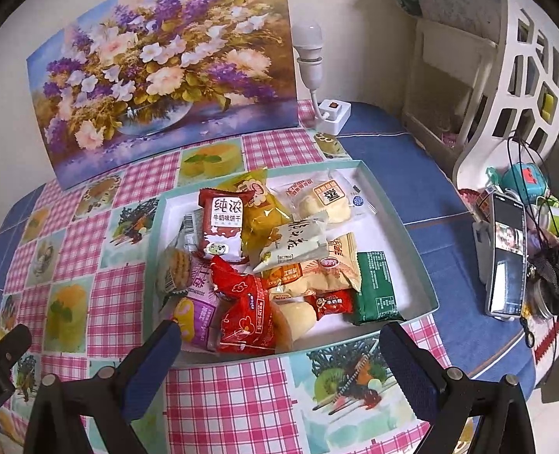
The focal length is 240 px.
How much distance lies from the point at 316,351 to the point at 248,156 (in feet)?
1.049

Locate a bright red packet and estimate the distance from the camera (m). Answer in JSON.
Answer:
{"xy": [245, 313], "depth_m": 0.167}

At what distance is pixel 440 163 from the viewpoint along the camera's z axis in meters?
0.436

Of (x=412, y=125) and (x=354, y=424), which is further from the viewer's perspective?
(x=412, y=125)

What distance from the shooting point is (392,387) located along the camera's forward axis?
16.8cm

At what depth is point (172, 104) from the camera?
38.2cm

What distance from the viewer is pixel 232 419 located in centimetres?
15.8

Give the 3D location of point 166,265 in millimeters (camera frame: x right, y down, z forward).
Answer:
(-118, 38, 226)

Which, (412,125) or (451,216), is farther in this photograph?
(412,125)

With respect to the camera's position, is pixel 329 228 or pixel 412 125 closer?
pixel 329 228

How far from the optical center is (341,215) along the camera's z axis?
0.259 metres

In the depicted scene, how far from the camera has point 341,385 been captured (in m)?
0.178

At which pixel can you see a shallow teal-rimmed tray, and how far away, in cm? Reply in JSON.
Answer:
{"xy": [425, 292], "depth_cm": 21.2}

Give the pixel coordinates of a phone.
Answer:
(507,253)

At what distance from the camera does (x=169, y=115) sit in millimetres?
392

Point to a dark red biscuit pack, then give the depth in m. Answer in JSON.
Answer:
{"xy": [221, 227], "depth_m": 0.233}

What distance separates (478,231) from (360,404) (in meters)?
0.306

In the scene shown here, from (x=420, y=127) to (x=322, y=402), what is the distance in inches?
23.10

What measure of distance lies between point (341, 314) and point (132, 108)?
500 millimetres

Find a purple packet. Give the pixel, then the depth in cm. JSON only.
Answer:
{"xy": [197, 313], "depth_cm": 18.8}

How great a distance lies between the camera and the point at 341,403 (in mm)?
164

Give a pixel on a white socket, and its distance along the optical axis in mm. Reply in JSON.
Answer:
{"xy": [334, 118], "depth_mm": 407}

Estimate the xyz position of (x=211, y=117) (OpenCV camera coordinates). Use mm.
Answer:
(-129, -214, 413)
